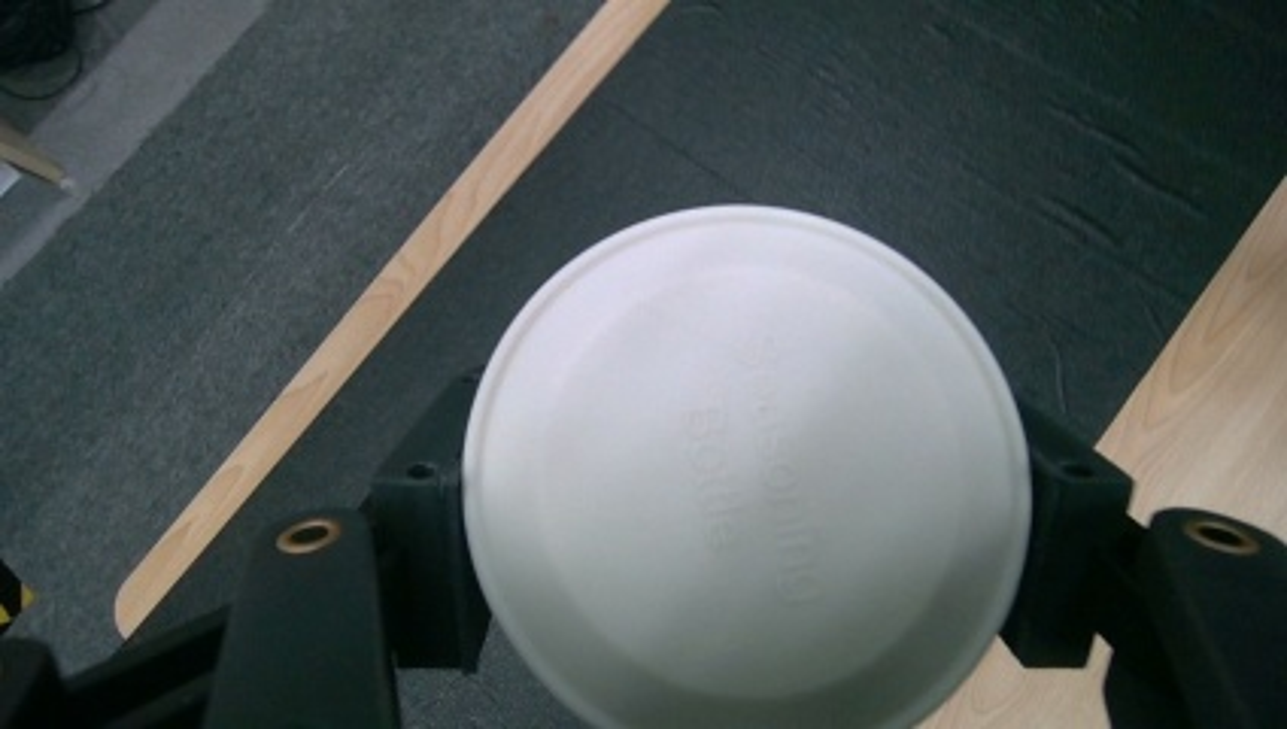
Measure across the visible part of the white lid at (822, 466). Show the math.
Real size ≈ 6.5 cm
Edges: (465, 466), (1024, 466)
Size in the image = 1024 − 465 = 559 px
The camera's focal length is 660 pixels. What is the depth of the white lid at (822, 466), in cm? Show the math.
Distance from the camera = focal length × real size / size in the image = 660 × 6.5 / 559 = 7.7 cm
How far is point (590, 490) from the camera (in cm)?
7.4
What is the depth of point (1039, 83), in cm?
51.8
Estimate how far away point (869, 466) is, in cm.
7.5
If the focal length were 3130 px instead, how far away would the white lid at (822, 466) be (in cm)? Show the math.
Distance from the camera = focal length × real size / size in the image = 3130 × 6.5 / 559 = 36.4 cm
